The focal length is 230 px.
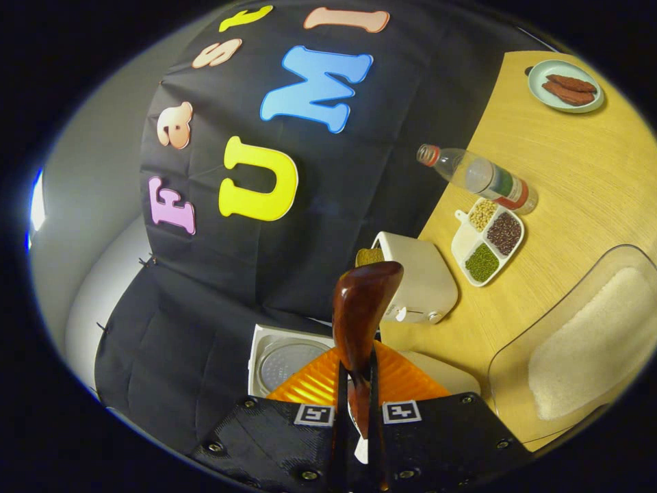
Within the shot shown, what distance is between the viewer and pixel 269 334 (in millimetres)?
426

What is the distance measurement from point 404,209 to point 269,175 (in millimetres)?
506

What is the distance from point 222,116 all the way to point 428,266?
86.0 cm

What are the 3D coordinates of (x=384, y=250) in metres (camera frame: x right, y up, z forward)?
(0.123, -0.011, 0.481)

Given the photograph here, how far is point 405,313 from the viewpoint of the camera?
392mm

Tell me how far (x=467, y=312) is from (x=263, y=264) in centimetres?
82.7

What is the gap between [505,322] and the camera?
0.259 meters

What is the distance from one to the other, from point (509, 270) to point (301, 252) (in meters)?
0.755

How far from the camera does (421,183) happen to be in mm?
687

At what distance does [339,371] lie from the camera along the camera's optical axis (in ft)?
0.322

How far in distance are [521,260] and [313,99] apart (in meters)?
0.722

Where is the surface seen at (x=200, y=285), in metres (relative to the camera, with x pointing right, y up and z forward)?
(-0.746, -0.245, 1.111)

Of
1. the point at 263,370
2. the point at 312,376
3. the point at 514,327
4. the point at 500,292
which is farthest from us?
the point at 263,370

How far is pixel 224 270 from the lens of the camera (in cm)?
100.4

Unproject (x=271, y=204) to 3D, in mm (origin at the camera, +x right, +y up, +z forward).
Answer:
(-213, 174, 788)

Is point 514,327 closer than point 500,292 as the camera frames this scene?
Yes

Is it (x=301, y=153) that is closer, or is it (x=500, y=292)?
(x=500, y=292)

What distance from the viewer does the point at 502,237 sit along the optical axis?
0.305 meters

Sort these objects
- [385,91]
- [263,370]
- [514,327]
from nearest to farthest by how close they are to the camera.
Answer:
1. [514,327]
2. [263,370]
3. [385,91]

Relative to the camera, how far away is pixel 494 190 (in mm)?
239

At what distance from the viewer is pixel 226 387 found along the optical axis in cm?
83.3

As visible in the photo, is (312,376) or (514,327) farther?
(514,327)

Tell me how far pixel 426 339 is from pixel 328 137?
0.730m
